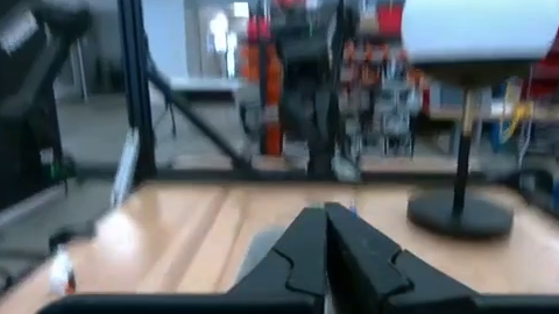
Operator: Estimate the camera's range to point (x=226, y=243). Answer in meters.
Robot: 0.533 metres.
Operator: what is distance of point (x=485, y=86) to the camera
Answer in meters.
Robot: 0.501 metres.
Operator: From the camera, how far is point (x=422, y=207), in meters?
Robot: 0.581 metres.
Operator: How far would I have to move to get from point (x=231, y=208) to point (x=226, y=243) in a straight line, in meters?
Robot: 0.123 metres.
